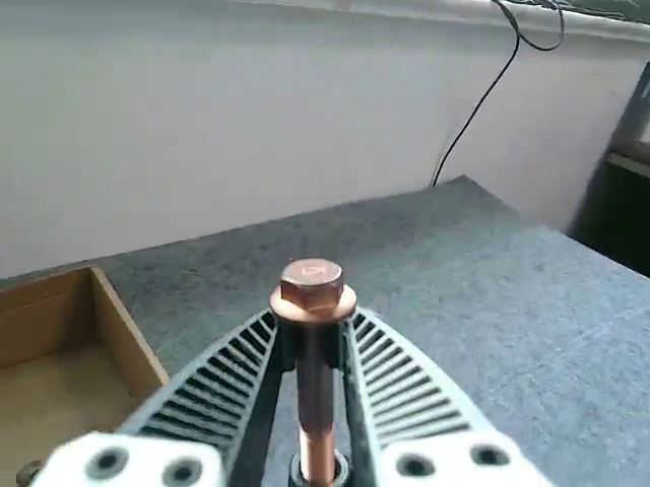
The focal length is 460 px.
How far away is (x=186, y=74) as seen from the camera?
39.1 centimetres

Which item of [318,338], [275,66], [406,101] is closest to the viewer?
[318,338]

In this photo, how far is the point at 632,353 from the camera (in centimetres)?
41.8

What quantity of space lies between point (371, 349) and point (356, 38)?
0.433 m

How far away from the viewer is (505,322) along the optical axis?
434 millimetres

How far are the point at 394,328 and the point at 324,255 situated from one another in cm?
12.3

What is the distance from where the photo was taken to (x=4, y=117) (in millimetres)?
332

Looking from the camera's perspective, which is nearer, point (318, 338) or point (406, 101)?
point (318, 338)

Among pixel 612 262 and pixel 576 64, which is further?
pixel 576 64

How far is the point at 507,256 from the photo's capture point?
541 millimetres

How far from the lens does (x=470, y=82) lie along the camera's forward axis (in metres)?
0.601

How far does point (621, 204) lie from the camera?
1.069 metres

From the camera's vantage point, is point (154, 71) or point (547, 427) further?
point (154, 71)

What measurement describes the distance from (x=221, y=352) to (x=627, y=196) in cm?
119.5

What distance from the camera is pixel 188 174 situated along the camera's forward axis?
44.1cm

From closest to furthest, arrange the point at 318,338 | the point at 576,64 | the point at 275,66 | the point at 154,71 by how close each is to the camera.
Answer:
the point at 318,338
the point at 154,71
the point at 275,66
the point at 576,64

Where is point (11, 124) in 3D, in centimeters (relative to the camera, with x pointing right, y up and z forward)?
(-23.1, 8.8, 33.8)

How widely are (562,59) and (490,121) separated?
0.500ft

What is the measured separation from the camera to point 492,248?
0.553m

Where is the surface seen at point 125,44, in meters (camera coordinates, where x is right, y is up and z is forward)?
(-0.153, 0.153, 0.353)

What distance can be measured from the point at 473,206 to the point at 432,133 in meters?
0.122

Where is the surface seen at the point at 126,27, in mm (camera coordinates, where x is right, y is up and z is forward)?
(-150, 163, 348)

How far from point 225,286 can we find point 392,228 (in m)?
0.231
